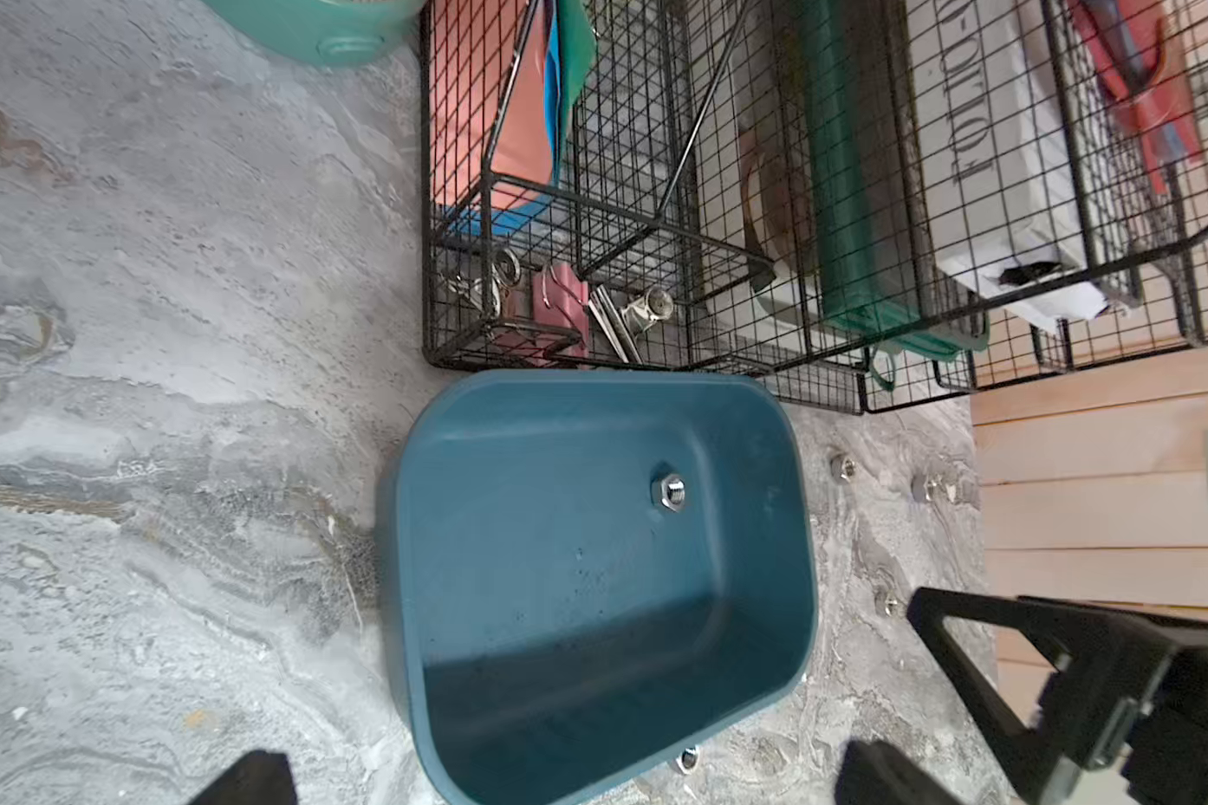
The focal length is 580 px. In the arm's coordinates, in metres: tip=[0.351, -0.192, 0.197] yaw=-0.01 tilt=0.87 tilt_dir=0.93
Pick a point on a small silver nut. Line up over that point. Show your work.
Small silver nut: pixel (671, 485)
Spot straight below the gripper: (315, 640)
Error right in the picture ≈ 0.194 m
Error up in the picture ≈ 0.071 m
Picture right, in the arm's axes = (cos(yaw), sin(yaw)) = (cos(-0.01), sin(-0.01)) = (1.000, -0.010)
Picture up, in the arm's axes = (-sin(yaw), cos(yaw)) = (0.010, 1.000)
Move = error right × picture right + error up × picture up = 0.194 × (1.000, -0.010) + 0.071 × (0.010, 1.000) = (0.195, 0.069) m
Goal = tip + move = (0.351, -0.192) + (0.195, 0.069) = (0.546, -0.123) m
Length of the move = √(0.195² + 0.069²) = 0.207 m
Already lined up (within 0.02 m)? 0.207 ≥ 0.02, so no
